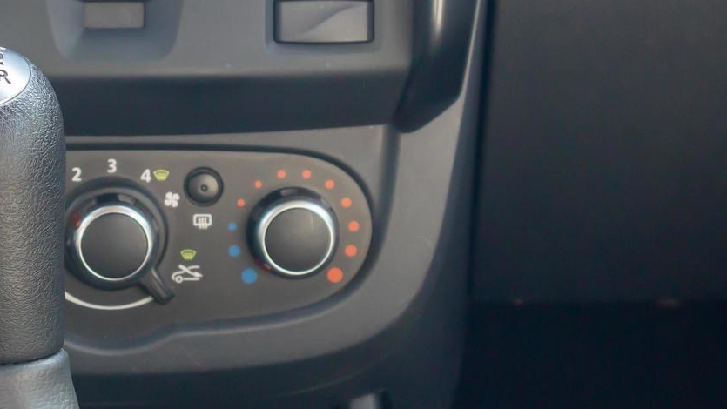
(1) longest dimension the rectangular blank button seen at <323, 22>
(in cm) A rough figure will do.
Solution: 4 cm
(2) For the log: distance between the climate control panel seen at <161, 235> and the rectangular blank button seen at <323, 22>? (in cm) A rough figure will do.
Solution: 10 cm
